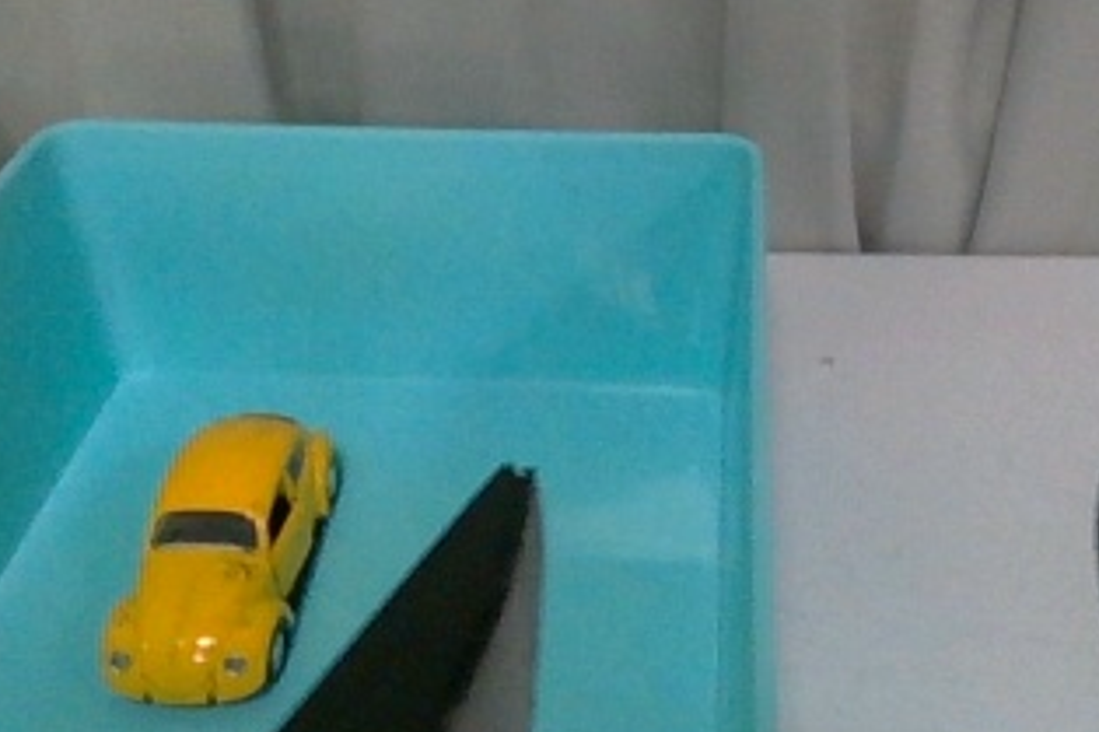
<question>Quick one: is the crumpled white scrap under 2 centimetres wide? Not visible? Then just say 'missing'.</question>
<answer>missing</answer>
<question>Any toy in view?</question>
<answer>Yes</answer>
